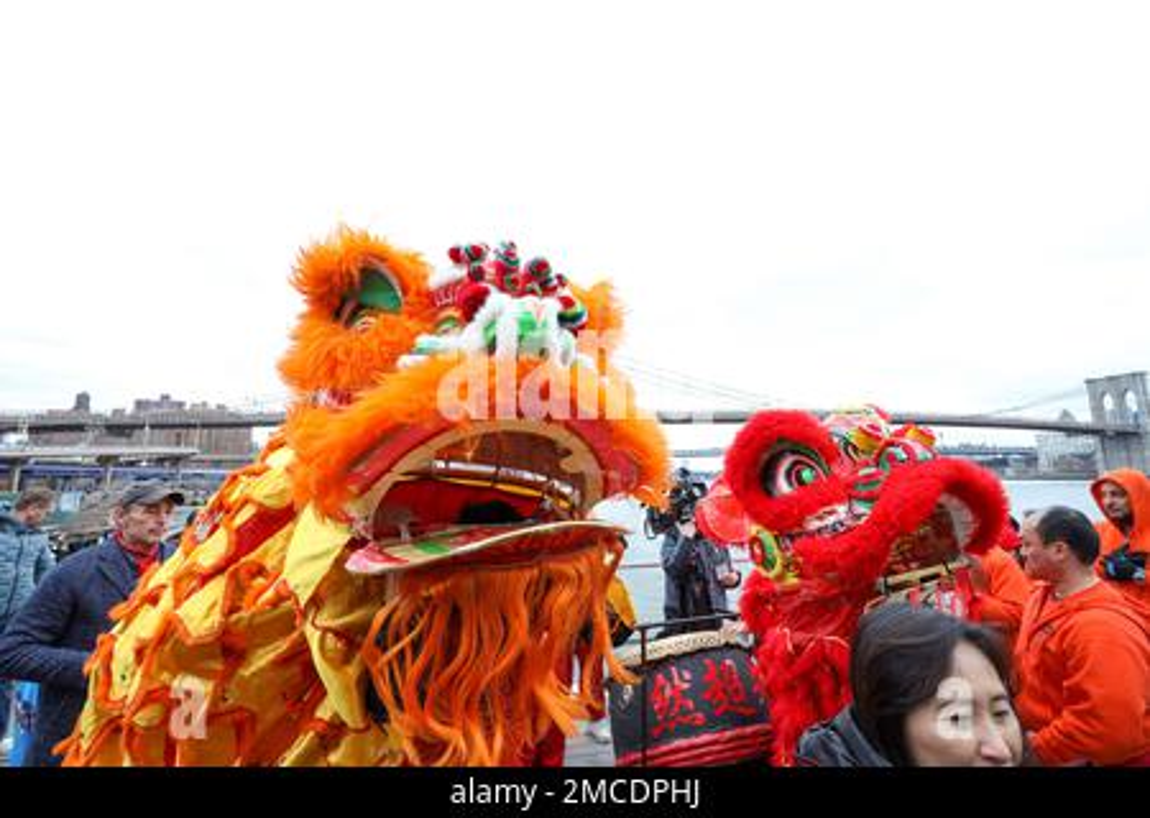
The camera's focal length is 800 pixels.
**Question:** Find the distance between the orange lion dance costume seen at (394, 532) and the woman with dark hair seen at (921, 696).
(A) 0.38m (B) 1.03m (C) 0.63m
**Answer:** B

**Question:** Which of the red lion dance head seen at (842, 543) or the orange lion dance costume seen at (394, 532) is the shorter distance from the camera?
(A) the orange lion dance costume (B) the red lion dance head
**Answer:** A

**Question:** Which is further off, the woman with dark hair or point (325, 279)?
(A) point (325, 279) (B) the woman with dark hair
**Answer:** A

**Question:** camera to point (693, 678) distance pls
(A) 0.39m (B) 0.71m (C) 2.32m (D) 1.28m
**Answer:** C

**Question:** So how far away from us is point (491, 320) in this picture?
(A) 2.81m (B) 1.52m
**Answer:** B

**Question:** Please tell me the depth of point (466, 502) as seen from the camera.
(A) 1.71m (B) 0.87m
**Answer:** A

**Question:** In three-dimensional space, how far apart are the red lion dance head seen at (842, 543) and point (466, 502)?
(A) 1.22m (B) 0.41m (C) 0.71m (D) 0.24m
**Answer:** A

